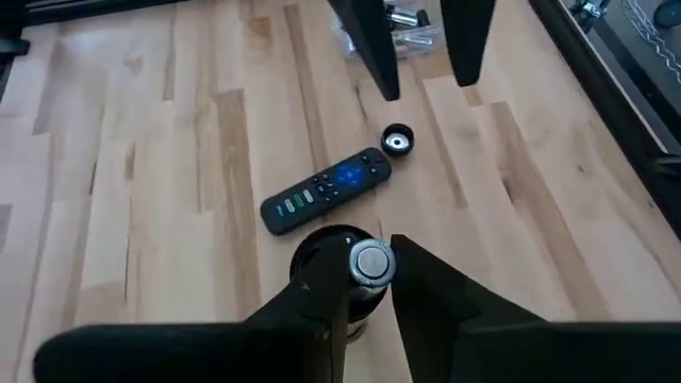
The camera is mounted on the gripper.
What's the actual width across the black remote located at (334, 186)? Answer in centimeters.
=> 4 centimeters
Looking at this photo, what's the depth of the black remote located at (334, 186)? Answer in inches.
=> 14 inches
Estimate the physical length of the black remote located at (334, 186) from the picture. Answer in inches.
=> 5 inches
